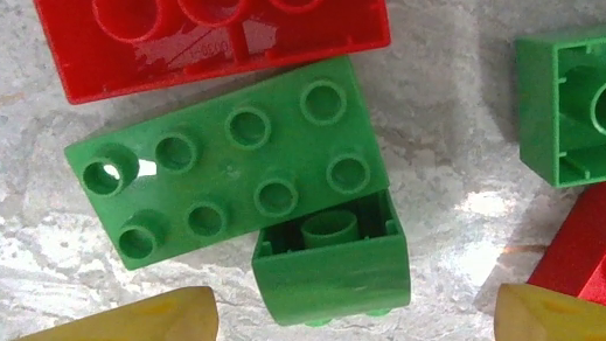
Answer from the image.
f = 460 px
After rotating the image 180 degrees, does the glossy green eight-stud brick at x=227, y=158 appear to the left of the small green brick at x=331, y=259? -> No.
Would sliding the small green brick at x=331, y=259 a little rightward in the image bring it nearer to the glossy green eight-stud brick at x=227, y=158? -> No.
